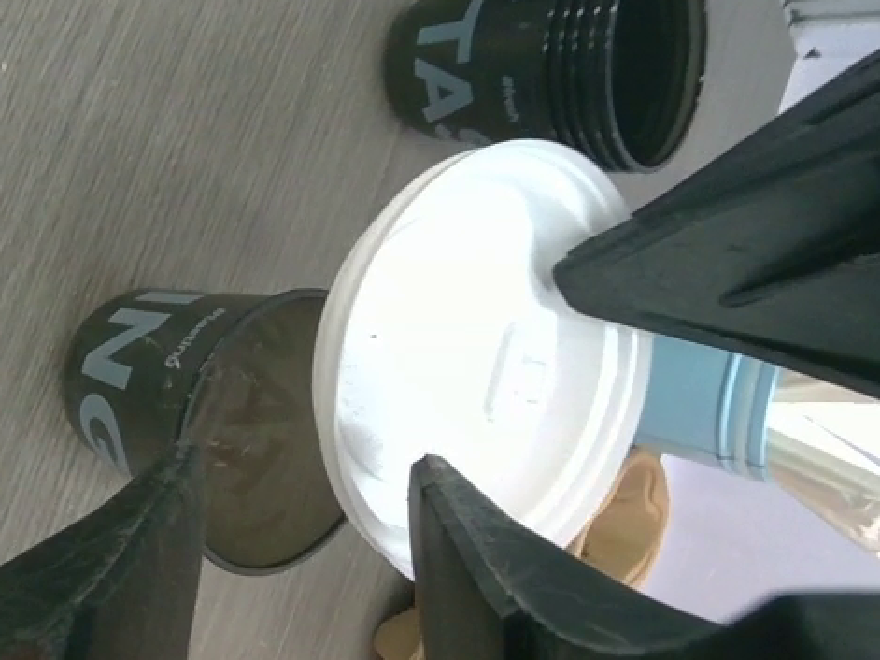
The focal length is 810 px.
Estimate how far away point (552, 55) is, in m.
0.29
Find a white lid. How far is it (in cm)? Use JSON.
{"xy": [471, 373], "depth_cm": 17.4}
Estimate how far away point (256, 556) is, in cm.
24.6
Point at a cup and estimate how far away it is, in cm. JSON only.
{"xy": [553, 53], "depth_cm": 29.4}
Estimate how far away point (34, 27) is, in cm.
25.6
